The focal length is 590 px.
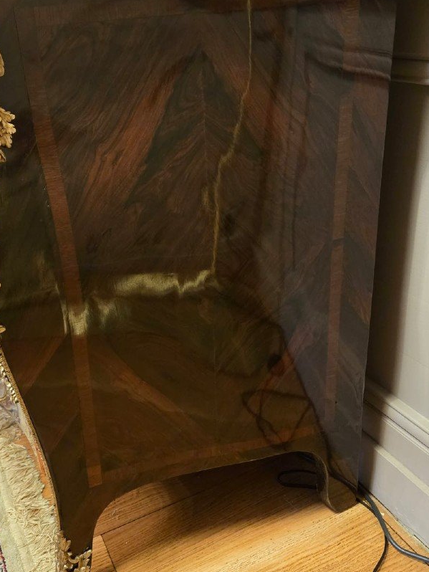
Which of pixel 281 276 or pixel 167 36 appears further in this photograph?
pixel 281 276

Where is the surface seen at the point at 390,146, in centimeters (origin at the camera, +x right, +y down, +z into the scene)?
(21, -17, 73)

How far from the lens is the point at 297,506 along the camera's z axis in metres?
0.87

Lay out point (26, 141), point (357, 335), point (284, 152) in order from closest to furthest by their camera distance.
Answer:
point (26, 141) < point (284, 152) < point (357, 335)

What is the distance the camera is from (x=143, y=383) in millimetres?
657

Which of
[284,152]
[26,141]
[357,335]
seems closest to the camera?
[26,141]

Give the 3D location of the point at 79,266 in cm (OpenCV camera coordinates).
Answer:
(-13, -2, 56)

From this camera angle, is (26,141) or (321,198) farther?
(321,198)

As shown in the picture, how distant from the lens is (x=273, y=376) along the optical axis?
0.72 metres

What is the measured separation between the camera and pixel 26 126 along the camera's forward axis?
0.48 metres

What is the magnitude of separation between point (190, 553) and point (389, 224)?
50cm

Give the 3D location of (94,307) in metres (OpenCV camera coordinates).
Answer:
(-0.12, 0.02, 0.59)

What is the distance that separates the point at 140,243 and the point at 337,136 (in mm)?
230

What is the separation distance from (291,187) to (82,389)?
306 mm

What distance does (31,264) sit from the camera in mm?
536

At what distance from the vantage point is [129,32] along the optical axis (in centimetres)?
49

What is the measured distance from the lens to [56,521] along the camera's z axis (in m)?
0.70

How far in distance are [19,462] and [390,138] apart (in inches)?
28.6

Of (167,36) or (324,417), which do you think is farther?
(324,417)

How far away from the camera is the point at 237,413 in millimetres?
722

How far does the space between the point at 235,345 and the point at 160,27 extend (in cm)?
35

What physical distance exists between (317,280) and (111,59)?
34cm

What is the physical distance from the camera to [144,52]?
0.50 metres
